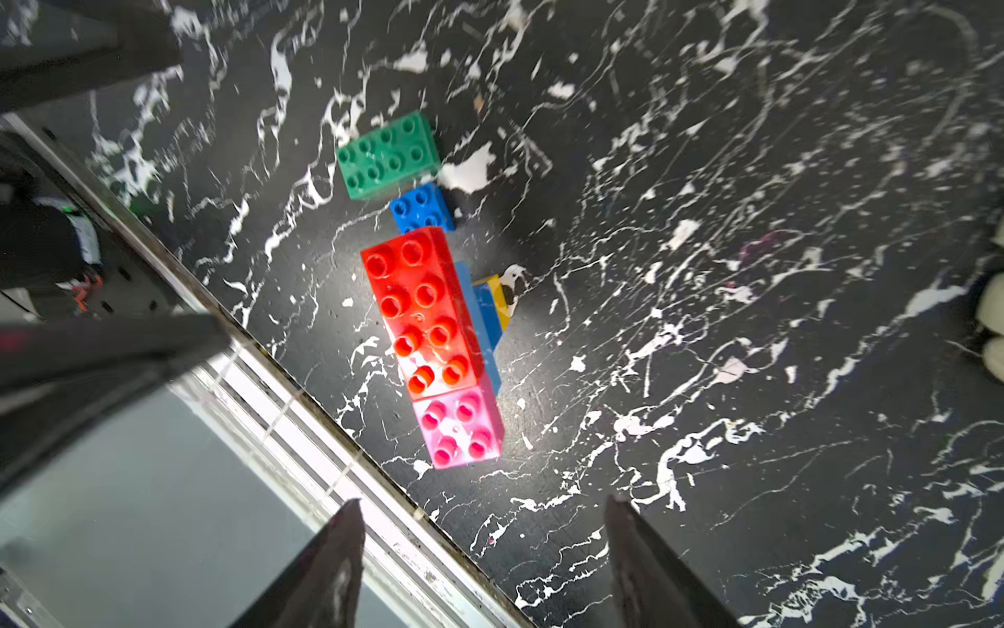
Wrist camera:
Stretching a string straight from the camera to each, which of the green lego brick at column 392, row 155 or the pink brick at column 458, row 417 needs more string?
The green lego brick
Adding atmospheric haze in post, where far objects fade toward gray, which of the square blue brick at column 420, row 208 or the pink brick at column 458, row 417 would keep more of its original color?
The pink brick
